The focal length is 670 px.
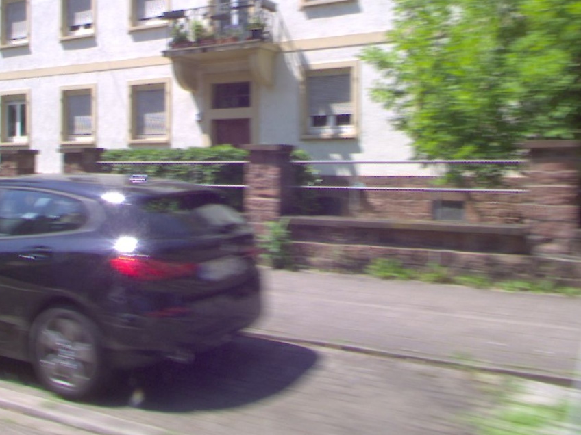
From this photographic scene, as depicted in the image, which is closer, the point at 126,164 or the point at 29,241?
the point at 29,241

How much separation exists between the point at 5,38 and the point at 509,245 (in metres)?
18.1

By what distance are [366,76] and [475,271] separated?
7775 millimetres

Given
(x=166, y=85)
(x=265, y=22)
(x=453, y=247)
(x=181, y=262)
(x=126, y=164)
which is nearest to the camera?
(x=181, y=262)

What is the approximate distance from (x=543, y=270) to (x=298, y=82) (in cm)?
914

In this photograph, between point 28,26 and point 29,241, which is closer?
point 29,241

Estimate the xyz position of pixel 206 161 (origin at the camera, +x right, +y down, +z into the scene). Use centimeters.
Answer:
(-132, -85, 1036)

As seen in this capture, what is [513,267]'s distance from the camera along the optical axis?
7.73m

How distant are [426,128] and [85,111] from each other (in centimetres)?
1142

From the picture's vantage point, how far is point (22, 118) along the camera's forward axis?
2050 centimetres

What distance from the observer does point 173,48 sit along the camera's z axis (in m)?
16.2

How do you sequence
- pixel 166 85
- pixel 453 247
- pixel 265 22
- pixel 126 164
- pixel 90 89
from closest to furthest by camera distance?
pixel 453 247
pixel 126 164
pixel 265 22
pixel 166 85
pixel 90 89

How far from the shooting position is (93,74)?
18.6m

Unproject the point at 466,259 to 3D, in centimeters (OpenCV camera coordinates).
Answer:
(200, 45, 799)

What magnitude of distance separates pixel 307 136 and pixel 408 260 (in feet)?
25.2

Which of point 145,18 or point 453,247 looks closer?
point 453,247

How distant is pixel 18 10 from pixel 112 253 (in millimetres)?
18652

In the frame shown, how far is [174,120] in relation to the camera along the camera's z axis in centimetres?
1738

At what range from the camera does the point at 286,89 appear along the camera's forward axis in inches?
620

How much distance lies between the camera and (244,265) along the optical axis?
4947 millimetres

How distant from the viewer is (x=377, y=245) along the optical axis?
850 centimetres

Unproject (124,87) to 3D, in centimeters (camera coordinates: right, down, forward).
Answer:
(-461, -344, 1807)

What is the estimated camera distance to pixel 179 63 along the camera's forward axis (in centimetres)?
1624
